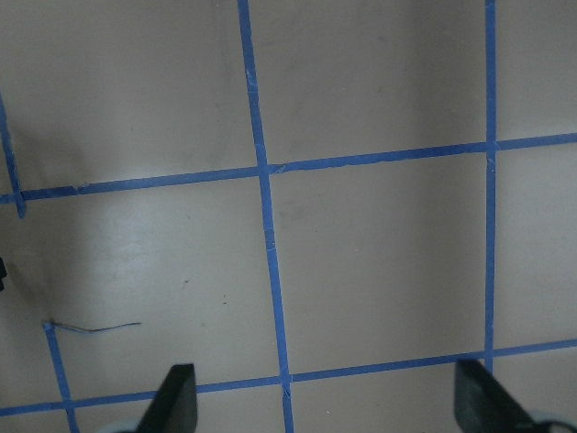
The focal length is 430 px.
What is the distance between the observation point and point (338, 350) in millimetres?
487

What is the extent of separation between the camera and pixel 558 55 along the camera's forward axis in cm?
42.8

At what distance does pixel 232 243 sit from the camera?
45.2 cm

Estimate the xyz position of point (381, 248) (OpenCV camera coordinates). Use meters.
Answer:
(0.100, 0.034, 0.462)

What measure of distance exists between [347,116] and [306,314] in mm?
217

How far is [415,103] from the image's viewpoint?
431 mm

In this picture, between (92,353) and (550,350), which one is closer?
(92,353)

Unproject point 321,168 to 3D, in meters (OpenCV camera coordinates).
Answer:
(0.034, -0.050, 0.440)

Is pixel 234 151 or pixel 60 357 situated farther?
pixel 60 357

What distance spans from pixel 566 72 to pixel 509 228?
170mm

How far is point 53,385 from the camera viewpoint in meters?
0.477

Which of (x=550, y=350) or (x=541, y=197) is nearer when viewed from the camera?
(x=541, y=197)

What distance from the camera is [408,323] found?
0.484 meters

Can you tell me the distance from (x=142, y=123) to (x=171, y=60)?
0.067m

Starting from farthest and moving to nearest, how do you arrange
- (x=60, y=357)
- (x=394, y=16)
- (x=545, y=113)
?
(x=60, y=357) > (x=545, y=113) > (x=394, y=16)

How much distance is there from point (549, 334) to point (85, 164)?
546 millimetres

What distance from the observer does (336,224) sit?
45.4 centimetres

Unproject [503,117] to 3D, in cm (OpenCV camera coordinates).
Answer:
(22.1, -10.2, 43.8)

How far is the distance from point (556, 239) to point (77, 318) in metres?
0.532

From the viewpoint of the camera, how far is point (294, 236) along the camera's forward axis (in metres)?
0.454

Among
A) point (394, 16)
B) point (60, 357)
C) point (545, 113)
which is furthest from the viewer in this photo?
point (60, 357)

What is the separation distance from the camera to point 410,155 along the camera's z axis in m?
0.442

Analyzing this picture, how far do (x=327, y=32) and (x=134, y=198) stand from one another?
0.253 m
